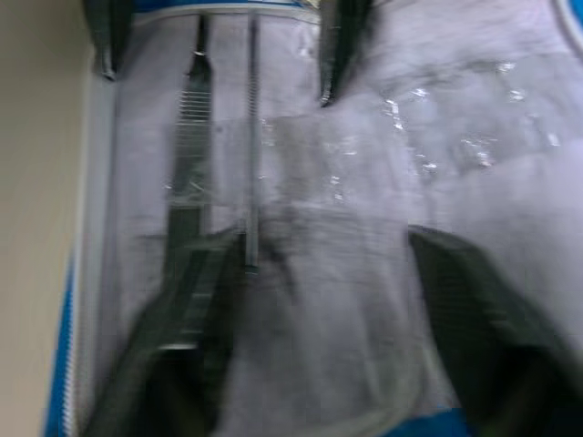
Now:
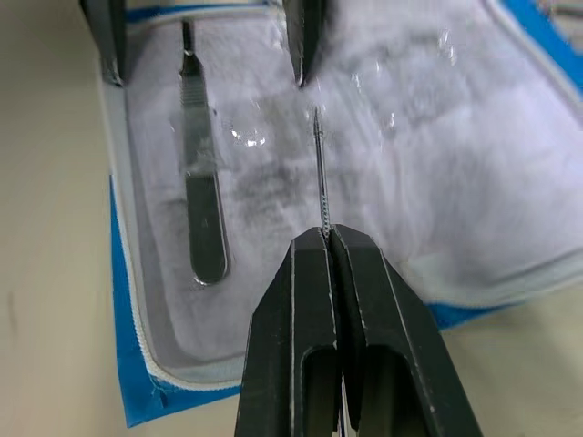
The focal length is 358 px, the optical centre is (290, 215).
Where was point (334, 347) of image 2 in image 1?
on the gripper
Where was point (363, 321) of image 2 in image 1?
on the gripper
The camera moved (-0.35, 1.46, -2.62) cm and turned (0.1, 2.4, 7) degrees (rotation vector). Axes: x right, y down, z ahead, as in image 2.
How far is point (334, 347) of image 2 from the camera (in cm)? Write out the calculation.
Same point in image 1: it moves with the camera, so can't triangulate
Depth by eye ~ 5.6 cm
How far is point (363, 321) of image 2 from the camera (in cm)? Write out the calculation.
Same point in image 1: it moves with the camera, so can't triangulate
Depth by eye ~ 6.0 cm
